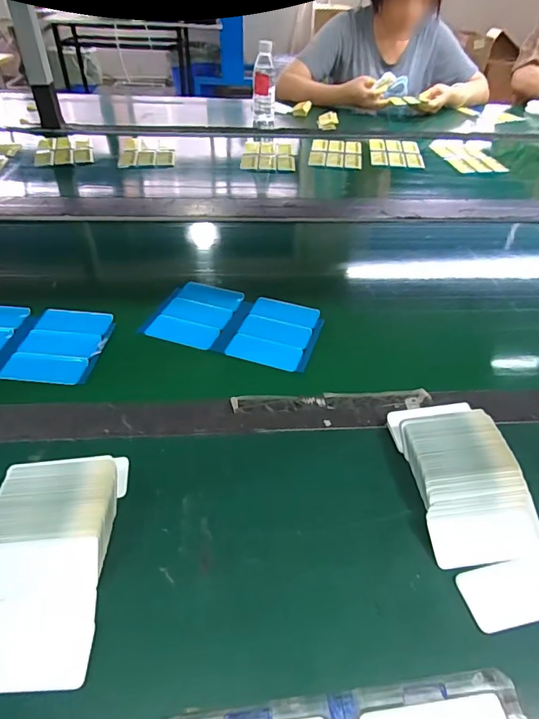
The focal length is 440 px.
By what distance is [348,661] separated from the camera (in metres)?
0.29

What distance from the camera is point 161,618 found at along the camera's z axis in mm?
295

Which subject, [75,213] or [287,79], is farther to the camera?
[287,79]

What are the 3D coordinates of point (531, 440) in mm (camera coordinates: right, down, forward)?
(238, 73, 404)

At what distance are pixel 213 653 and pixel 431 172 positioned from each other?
101.8 centimetres

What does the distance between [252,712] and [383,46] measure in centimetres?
177.7

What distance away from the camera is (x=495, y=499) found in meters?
0.35

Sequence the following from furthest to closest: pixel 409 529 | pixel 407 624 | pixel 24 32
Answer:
pixel 24 32
pixel 409 529
pixel 407 624

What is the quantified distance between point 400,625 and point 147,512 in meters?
0.20

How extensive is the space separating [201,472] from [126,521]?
0.07 meters

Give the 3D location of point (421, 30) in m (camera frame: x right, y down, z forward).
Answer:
(0.496, -1.073, 1.446)

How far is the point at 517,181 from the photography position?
6.106 feet

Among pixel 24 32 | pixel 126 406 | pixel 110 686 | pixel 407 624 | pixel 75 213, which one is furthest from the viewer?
pixel 24 32

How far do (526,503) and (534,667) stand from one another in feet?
0.38

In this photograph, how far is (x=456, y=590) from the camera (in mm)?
312

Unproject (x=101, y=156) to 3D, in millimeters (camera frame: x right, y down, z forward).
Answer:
(-386, -467, 1020)

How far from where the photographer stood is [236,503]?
1.145 feet

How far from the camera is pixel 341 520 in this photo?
347 millimetres

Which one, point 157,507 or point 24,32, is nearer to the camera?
point 157,507

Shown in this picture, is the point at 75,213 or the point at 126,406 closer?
the point at 126,406

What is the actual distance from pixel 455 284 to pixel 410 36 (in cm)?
127.3

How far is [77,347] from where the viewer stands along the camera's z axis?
0.49 metres

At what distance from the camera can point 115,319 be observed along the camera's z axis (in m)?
0.54
